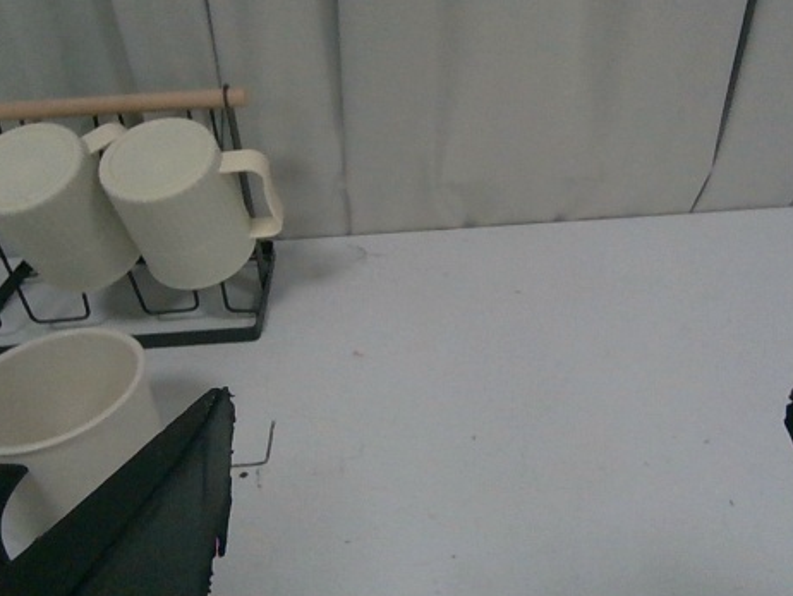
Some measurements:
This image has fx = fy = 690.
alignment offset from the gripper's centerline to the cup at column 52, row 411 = left 23.0 cm / down 21.8 cm
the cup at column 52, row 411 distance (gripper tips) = 38.5 cm
